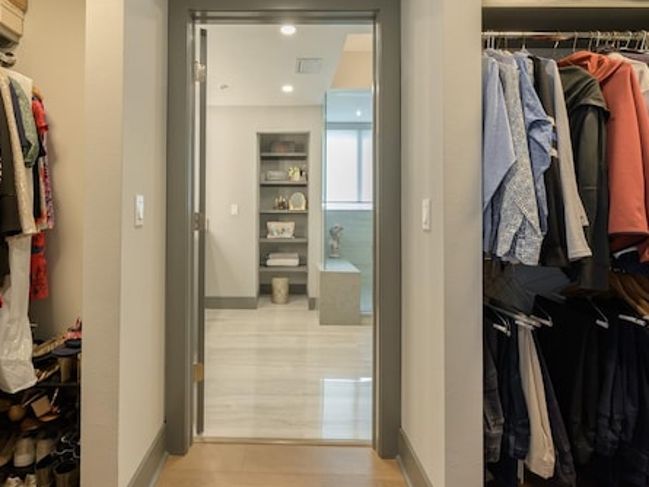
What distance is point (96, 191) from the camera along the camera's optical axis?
1.31 m

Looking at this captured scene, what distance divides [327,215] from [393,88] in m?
2.77

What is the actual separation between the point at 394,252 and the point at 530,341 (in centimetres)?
64

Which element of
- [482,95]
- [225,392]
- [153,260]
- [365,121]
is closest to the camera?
[482,95]

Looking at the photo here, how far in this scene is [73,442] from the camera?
5.14ft

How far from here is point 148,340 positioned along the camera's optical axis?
1.64 metres

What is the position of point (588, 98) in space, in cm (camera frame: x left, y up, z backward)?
(-87, 49, -142)

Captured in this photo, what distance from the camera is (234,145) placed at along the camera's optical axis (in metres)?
4.84

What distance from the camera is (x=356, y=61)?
421cm

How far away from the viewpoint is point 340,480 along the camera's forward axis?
72.3 inches

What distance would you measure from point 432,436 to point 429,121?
1.17 meters

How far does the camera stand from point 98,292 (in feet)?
4.35

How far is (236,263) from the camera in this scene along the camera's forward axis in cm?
490

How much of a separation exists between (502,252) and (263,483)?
1374 millimetres

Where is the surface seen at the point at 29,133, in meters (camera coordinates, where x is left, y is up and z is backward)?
(1.20, 0.45, -1.49)

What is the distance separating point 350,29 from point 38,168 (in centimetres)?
215

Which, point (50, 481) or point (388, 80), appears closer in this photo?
point (50, 481)

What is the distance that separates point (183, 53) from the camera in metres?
1.80

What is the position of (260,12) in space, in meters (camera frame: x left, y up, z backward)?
(0.32, 1.13, -1.87)

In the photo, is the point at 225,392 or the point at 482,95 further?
the point at 225,392

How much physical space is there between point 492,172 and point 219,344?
9.36ft

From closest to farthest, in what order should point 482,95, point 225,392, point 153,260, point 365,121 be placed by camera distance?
point 482,95 → point 153,260 → point 225,392 → point 365,121

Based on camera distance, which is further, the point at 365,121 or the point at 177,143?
the point at 365,121
